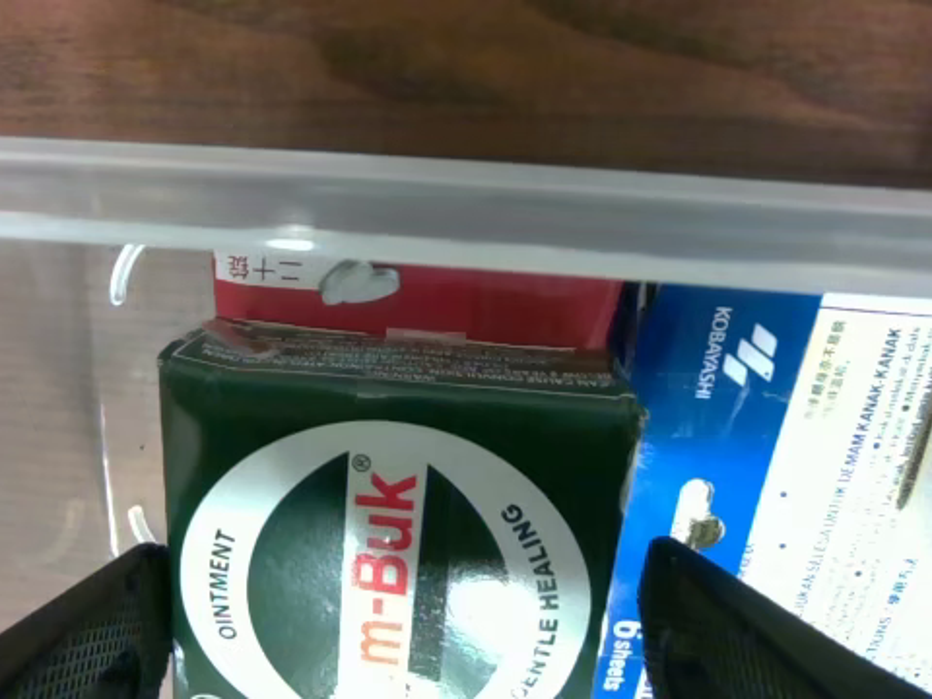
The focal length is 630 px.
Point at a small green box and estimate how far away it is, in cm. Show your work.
Location: (395, 476)
Edge pixels: (169, 509), (618, 509)
Apparent size = 618 - 169 = 449 px
Real size ~ 5.8 cm
Distance = focal length * real size / apparent size = 630 * 5.8 / 449 = 8.1 cm
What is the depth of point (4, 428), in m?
0.159
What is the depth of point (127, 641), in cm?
8.0
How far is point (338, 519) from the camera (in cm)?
8.1
